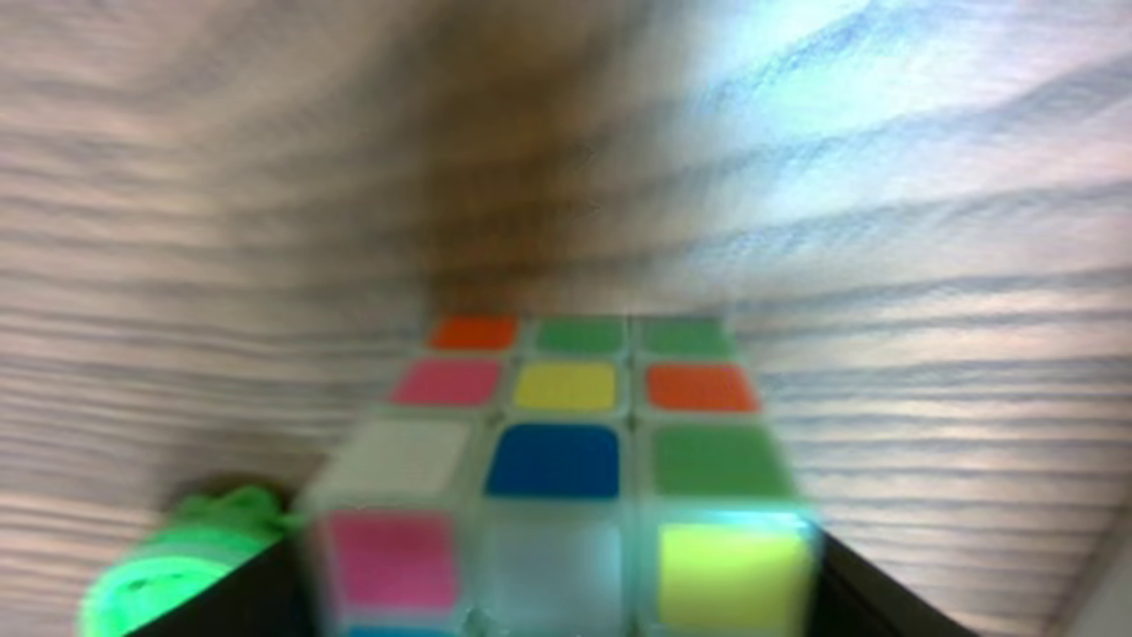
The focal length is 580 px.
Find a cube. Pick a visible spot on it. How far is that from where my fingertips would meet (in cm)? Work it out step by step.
Where the fingertips would meet: at (562, 523), depth: about 9.5 cm
Cube: at (552, 565), depth: about 6.4 cm
Ahead = object depth - fingertip depth = 6.4 - 9.5 = -3.1 cm
Right of the fingertips: about -0.1 cm
Down from the fingertips: about -0.6 cm
Straight-line distance = sqrt(ahead^2 + right^2 + down^2) = sqrt((-3.1)^2 + (-0.1)^2 + (-0.6)^2) = 3.2 cm
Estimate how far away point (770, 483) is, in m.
0.07
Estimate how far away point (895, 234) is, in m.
0.10
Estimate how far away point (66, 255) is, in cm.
11.7
